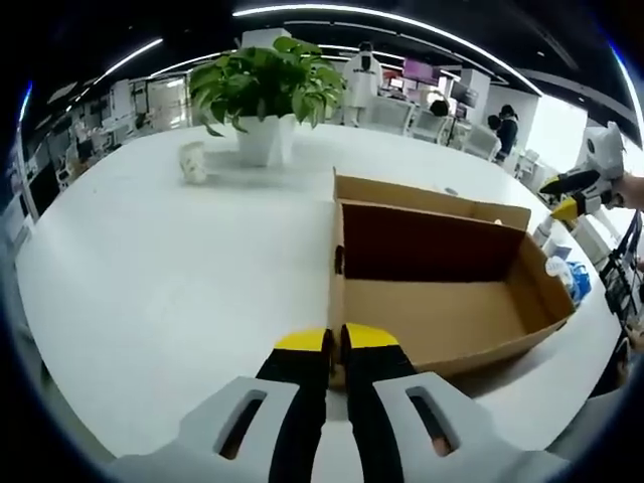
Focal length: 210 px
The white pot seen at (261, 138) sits 42cm from the camera.
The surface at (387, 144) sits 75cm from the camera.
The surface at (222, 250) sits 26cm from the camera.
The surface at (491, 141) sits 204cm from the camera.
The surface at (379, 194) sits 36cm from the camera.
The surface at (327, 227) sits 32cm from the camera.
